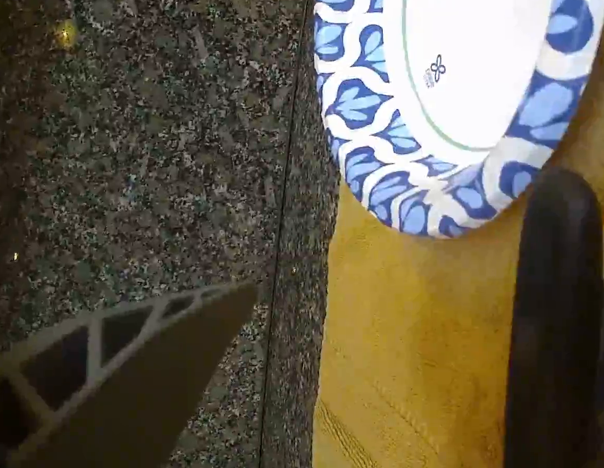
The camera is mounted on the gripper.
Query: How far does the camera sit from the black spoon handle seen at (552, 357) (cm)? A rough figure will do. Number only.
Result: 10
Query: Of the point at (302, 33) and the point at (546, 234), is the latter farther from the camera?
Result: no
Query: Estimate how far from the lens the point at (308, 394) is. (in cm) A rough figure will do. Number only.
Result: 43
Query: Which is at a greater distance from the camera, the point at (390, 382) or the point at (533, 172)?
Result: point at (390, 382)
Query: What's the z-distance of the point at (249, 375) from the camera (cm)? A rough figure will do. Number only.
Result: 58
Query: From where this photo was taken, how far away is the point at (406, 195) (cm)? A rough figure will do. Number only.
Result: 19
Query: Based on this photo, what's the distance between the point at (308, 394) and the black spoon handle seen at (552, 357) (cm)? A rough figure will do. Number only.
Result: 35
